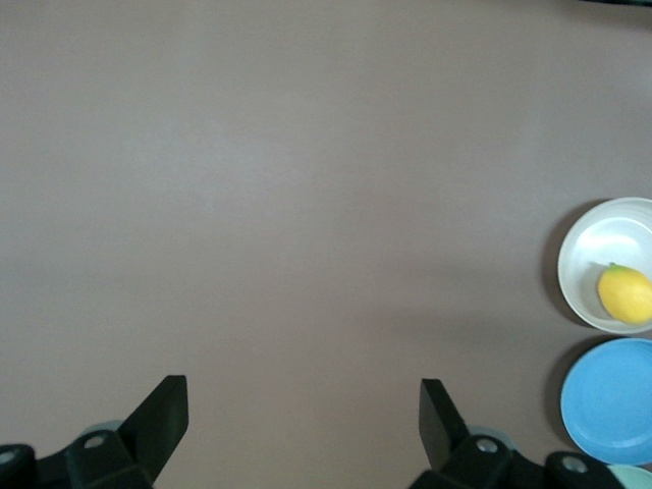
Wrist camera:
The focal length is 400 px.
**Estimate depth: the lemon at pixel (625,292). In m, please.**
0.539m.

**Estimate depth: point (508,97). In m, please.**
0.577m.

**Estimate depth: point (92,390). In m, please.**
0.629m.

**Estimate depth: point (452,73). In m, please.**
0.576m.

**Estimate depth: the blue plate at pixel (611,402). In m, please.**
0.605m.

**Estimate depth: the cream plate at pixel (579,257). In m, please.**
0.585m.

